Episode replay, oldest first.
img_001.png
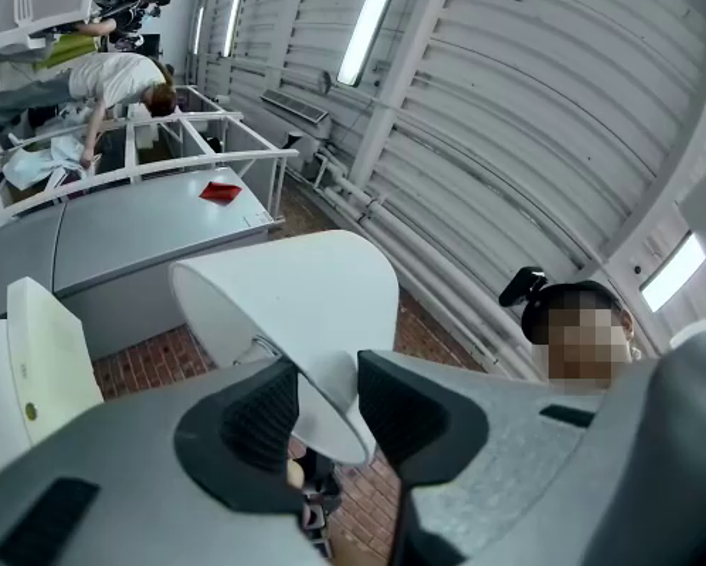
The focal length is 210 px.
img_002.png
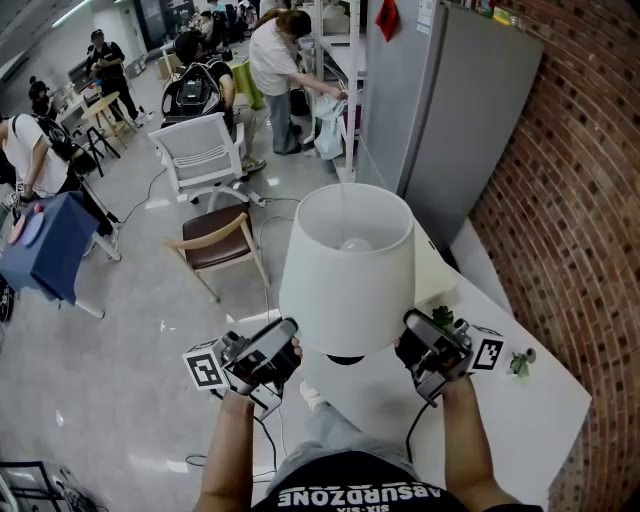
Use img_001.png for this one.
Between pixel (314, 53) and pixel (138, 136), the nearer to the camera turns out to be pixel (138, 136).
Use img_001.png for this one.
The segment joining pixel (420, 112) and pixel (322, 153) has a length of 3.5 feet.
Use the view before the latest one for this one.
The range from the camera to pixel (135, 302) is 1.9 feet.
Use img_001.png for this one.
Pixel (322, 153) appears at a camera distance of 6.5 feet.
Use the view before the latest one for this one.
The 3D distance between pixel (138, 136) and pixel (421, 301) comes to 9.3 feet.
